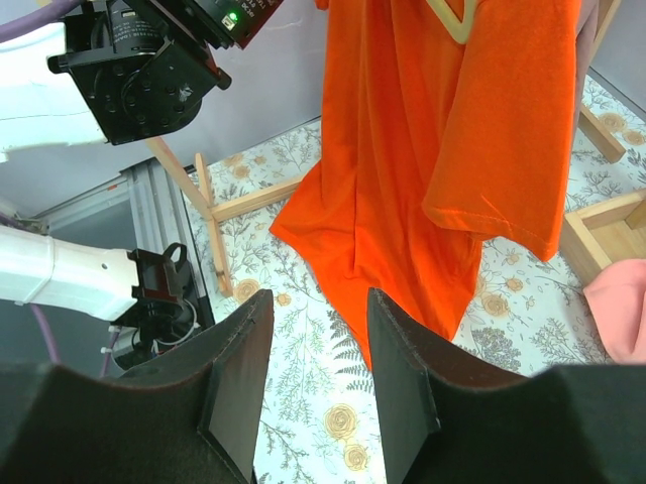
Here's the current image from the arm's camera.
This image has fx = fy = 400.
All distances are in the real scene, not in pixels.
**Length of the straight line joining the point at (293,176) and the point at (206,177)?**
5.7 inches.

**what's the real distance the point at (133,190) to the point at (194,442)**
28.5 inches.

**depth of the point at (133,190)**
27.5 inches.

**50 inches — is the point at (163,241) closer than that to the camera?**
Yes.

**I want to know how far the point at (206,177) is from the camera.**
25.9 inches.

**distance camera the point at (194,442)**
2.4 inches.

**Which is at a greater distance from the camera, the point at (293,176) or the point at (409,188)?**
The point at (293,176).

